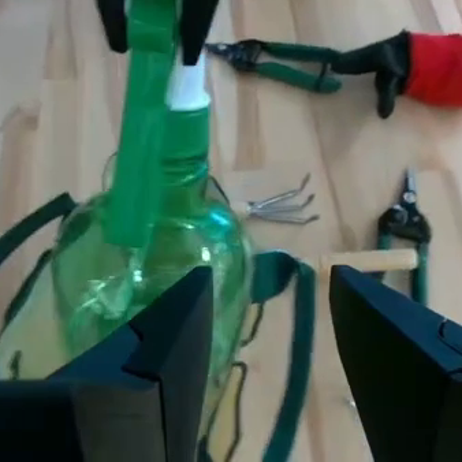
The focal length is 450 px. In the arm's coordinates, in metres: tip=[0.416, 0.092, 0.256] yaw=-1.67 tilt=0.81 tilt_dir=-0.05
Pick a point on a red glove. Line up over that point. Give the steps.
Red glove: at (446, 66)
Going straight down, the gripper lands at: (269, 384)
Gap right in the picture ≈ 0.176 m
Gap up in the picture ≈ 0.281 m
Picture right, in the arm's axes = (cos(yaw), sin(yaw)) = (cos(-1.67), sin(-1.67)) = (-0.099, -0.995)
Picture up, in the arm's axes = (-sin(yaw), cos(yaw)) = (0.995, -0.099)
Move = gap right × picture right + gap up × picture up = 0.176 × (-0.099, -0.995) + 0.281 × (0.995, -0.099) = (0.262, -0.203) m
Goal = tip + move = (0.416, 0.092) + (0.262, -0.203) = (0.678, -0.111) m
Distance to move = √(0.262² + (-0.203)²) = 0.331 m
Lined up to begin with (within 0.02 m)? 0.331 ≥ 0.02, so no
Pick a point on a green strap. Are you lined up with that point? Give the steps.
Green strap: at (301, 332)
Going straight down, the gripper lands at: (269, 384)
Gap right in the picture ≈ 0.017 m
Gap up in the picture ≈ 0.016 m
Picture right, in the arm's axes = (cos(yaw), sin(yaw)) = (cos(-1.67), sin(-1.67)) = (-0.099, -0.995)
Picture up, in the arm's axes = (-sin(yaw), cos(yaw)) = (0.995, -0.099)
Move = gap right × picture right + gap up × picture up = 0.017 × (-0.099, -0.995) + 0.016 × (0.995, -0.099) = (0.014, -0.018) m
Goal = tip + move = (0.416, 0.092) + (0.014, -0.018) = (0.430, 0.074) m
Distance to move = √(0.014² + (-0.018)²) = 0.023 m
Lined up (within 0.02 m)? 0.023 ≥ 0.02, so no
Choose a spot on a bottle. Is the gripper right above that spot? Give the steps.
Bottle: at (161, 259)
Going straight down, the gripper lands at: (269, 384)
Gap right in the picture ≈ -0.037 m
Gap up in the picture ≈ 0.020 m
Picture right, in the arm's axes = (cos(yaw), sin(yaw)) = (cos(-1.67), sin(-1.67)) = (-0.099, -0.995)
Picture up, in the arm's axes = (-sin(yaw), cos(yaw)) = (0.995, -0.099)
Move = gap right × picture right + gap up × picture up = -0.037 × (-0.099, -0.995) + 0.020 × (0.995, -0.099) = (0.024, 0.035) m
Goal = tip + move = (0.416, 0.092) + (0.024, 0.035) = (0.440, 0.127) m
Distance to move = √(0.024² + 0.035²) = 0.042 m
Lined up (within 0.02 m)? 0.042 ≥ 0.02, so no
